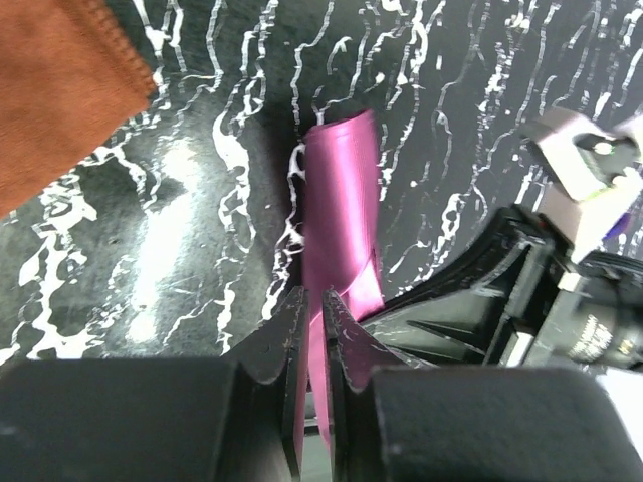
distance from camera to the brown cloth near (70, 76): 6.6 inches
